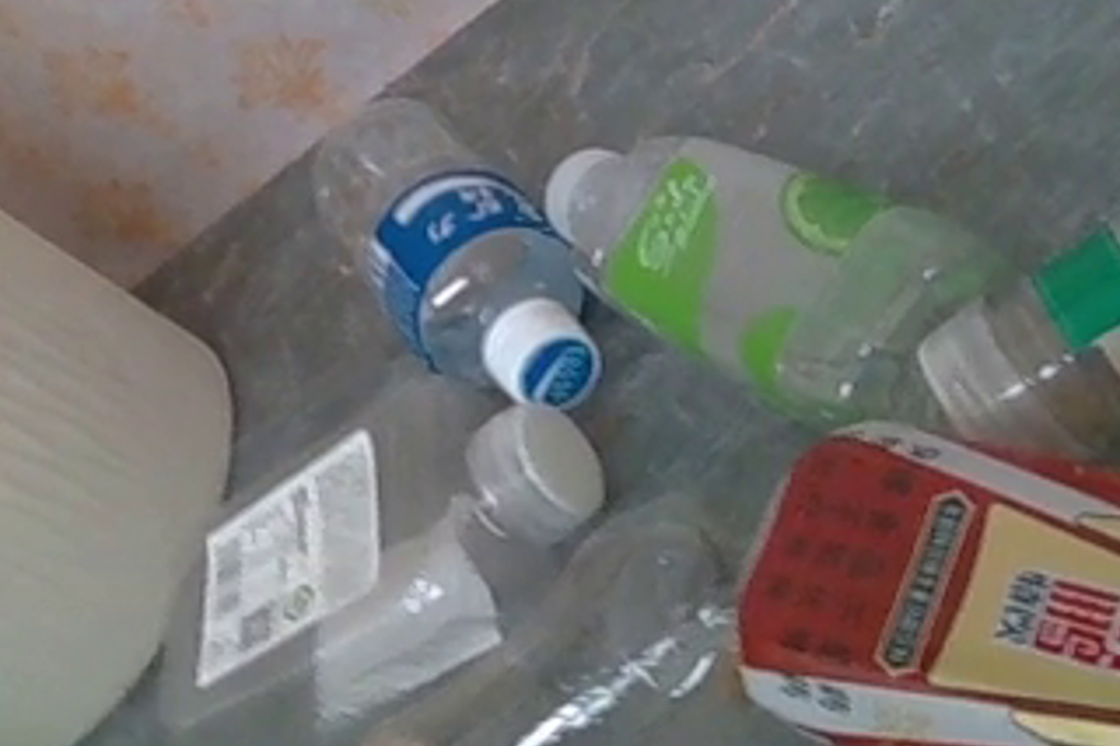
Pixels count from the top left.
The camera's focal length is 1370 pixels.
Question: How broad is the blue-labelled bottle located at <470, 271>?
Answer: ~60 mm

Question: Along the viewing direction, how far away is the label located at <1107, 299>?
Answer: ~273 mm

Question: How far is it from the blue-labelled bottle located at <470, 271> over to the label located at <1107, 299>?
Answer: ~199 mm

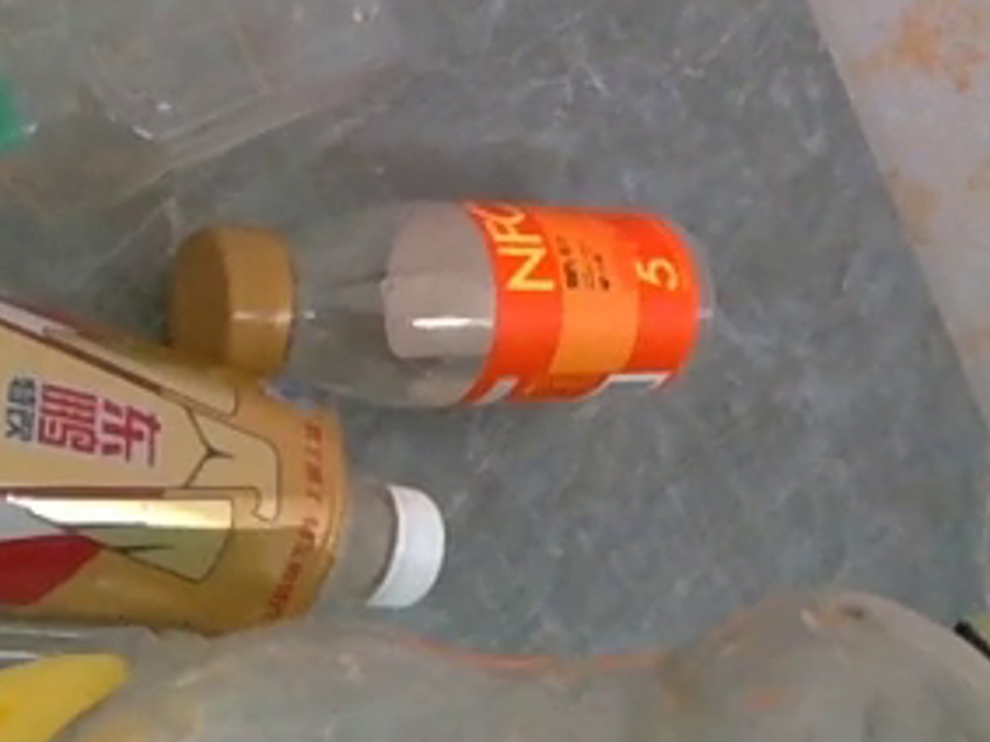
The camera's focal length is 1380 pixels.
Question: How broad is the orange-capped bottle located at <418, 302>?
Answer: ~54 mm

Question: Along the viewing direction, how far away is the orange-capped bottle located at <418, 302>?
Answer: ~365 mm

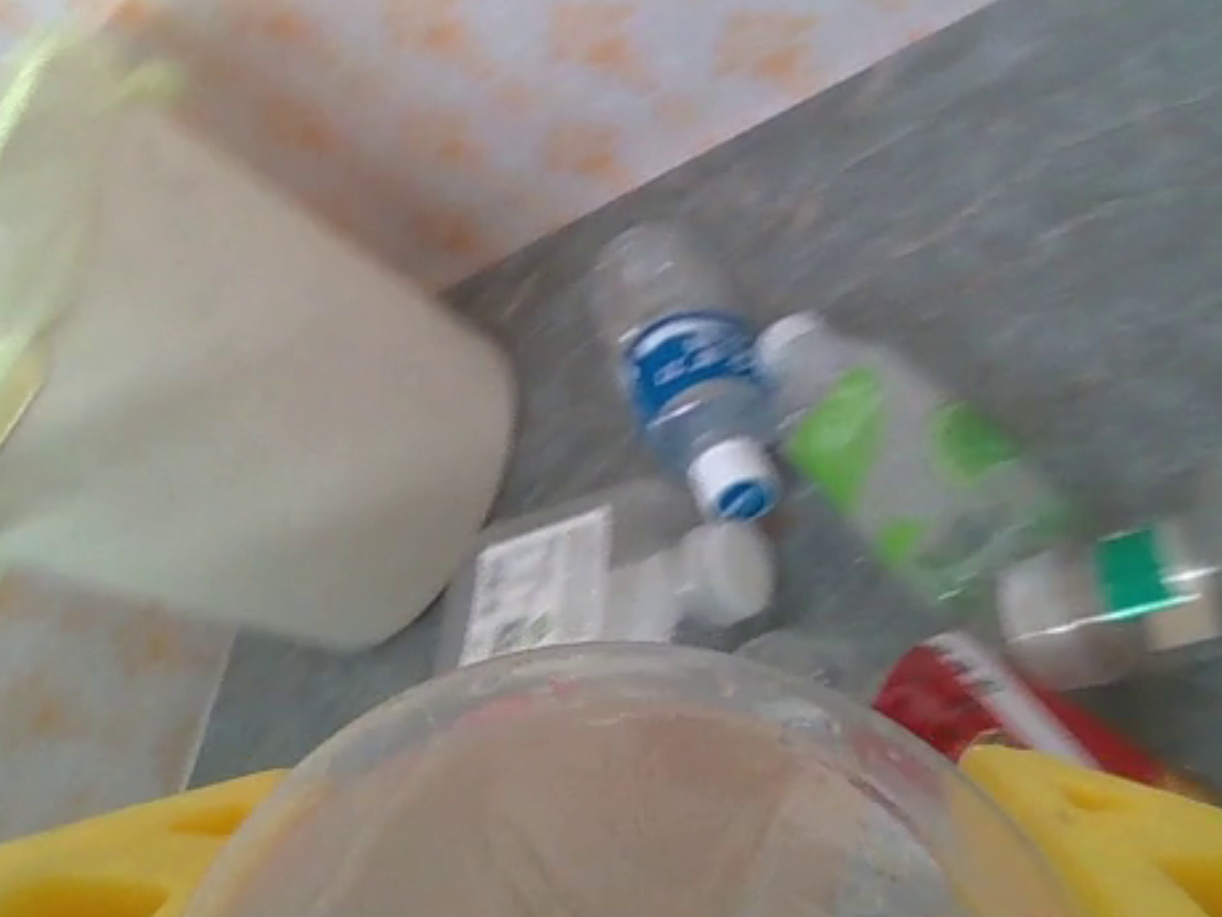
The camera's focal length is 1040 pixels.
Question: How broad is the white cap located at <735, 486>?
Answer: ~32 mm

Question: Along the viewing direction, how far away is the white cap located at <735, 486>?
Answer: ~415 mm

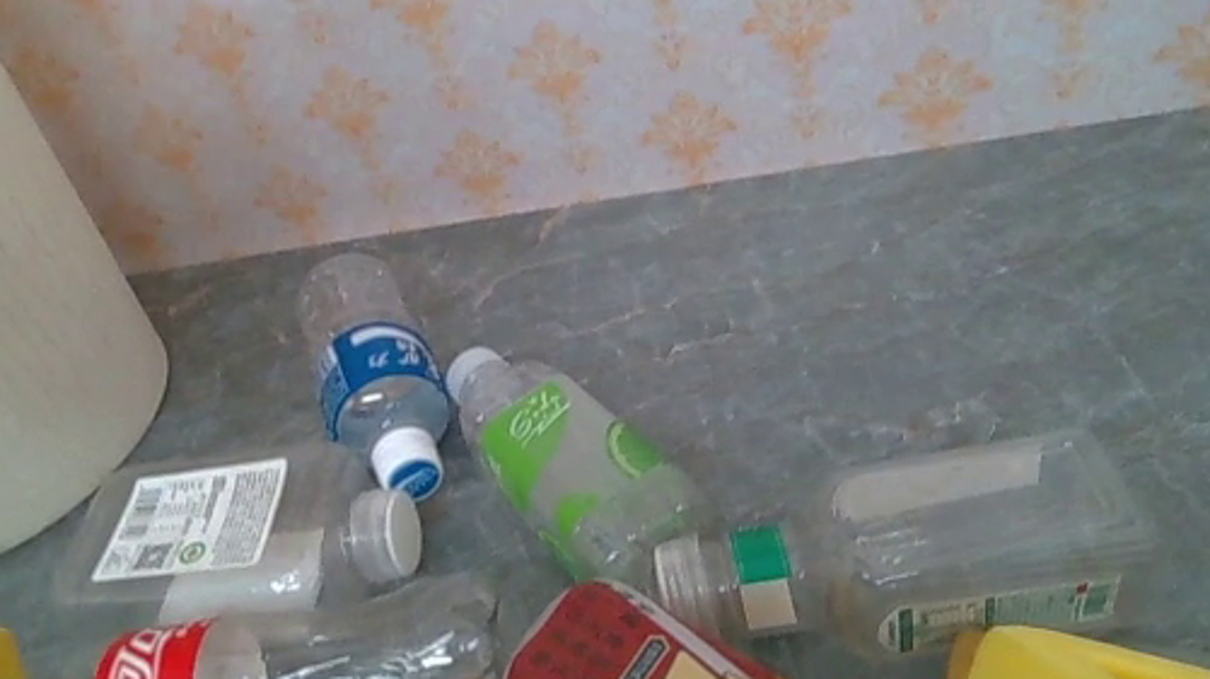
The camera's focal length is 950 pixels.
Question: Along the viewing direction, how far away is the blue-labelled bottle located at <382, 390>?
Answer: ~460 mm

